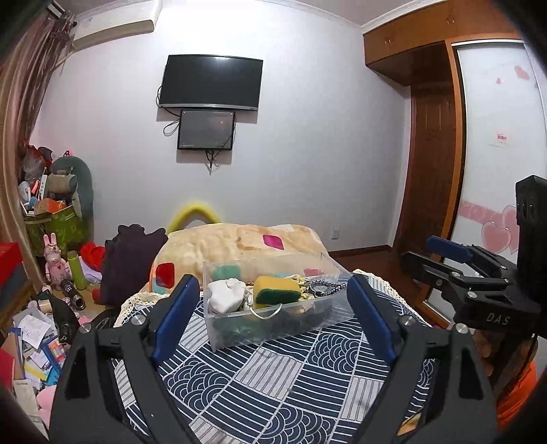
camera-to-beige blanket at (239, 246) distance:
78.4 cm.
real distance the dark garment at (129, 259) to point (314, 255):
63.0 cm.
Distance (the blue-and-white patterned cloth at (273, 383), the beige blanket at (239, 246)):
59.6 cm.
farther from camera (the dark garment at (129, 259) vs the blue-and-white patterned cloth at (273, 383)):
The dark garment.
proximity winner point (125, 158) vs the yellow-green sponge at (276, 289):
The yellow-green sponge at (276, 289).
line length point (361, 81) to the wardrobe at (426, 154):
99.7 cm.
